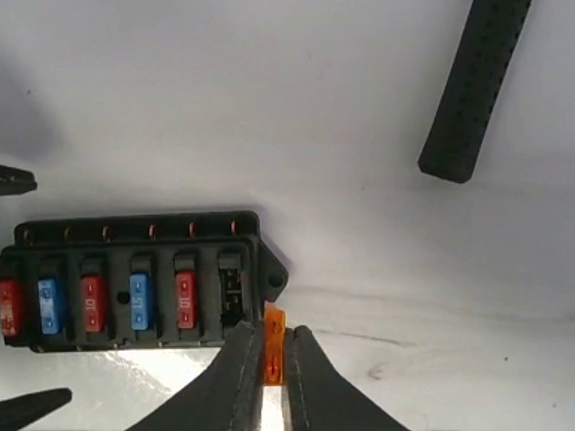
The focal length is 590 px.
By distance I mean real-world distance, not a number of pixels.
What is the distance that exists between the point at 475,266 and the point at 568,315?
42mm

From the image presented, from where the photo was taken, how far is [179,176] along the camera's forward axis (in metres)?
0.226

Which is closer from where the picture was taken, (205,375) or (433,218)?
(205,375)

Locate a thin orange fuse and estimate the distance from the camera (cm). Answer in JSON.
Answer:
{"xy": [274, 346], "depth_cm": 14.2}

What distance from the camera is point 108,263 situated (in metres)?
0.202

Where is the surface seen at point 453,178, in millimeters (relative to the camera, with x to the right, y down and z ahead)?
(59, -13, 210)

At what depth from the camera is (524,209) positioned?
22.3cm

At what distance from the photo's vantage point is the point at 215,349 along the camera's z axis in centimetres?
23.2

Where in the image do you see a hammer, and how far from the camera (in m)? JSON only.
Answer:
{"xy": [489, 46], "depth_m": 0.204}

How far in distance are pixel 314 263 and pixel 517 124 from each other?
0.091 meters

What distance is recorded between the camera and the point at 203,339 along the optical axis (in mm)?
201

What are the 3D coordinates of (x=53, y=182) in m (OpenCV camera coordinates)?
(-0.091, -0.012, 0.228)

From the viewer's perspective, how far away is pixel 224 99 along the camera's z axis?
22.2 cm

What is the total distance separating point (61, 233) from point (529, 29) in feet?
0.610

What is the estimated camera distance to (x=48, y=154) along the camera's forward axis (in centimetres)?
22.7

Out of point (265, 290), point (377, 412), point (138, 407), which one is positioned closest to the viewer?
point (377, 412)

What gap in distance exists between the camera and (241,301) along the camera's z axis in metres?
0.202

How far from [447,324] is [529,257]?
40 mm
